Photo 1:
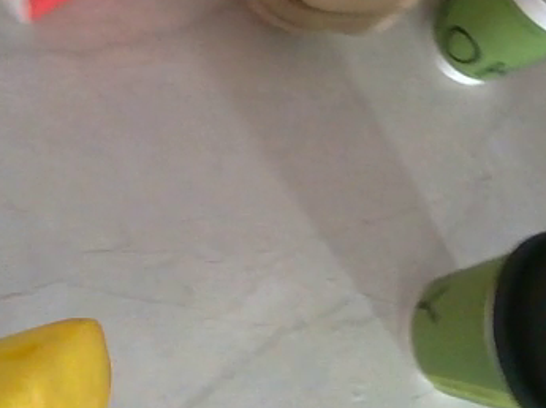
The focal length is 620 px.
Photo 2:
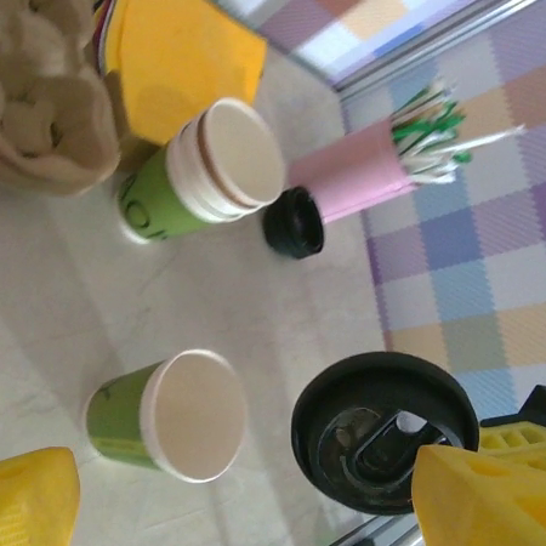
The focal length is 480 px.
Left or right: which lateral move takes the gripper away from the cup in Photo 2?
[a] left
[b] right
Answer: [b]
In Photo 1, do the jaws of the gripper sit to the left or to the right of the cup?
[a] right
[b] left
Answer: [b]
